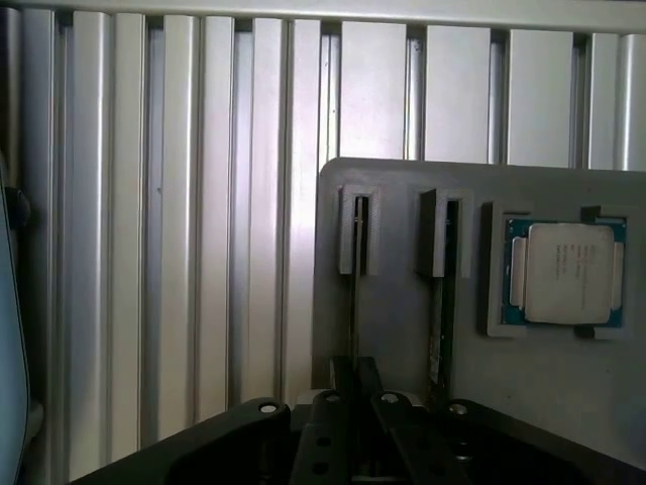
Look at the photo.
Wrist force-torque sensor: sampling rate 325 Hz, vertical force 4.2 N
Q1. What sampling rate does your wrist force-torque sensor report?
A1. 325 Hz

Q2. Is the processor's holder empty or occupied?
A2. It is occupied, with the processor sitting in it.

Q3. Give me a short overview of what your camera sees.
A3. I'm looking down at a ribbed silver metal surface with a grey fixture on its right side. The fixture has narrow slots with thin upright pieces and a holder with a computer processor in it. My black gripper reaches in from the bottom, and part of a light blue object shows at the left edge.

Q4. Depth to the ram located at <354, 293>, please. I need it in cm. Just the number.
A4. 16.6

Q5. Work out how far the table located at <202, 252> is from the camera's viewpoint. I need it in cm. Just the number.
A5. 18.0

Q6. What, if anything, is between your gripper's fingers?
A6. A thin, upright board-like piece appears to be at my fingertips, with its far end in a slot on the grey fixture.

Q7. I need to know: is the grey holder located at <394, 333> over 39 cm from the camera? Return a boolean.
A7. False

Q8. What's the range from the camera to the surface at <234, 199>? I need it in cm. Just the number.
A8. 18.1

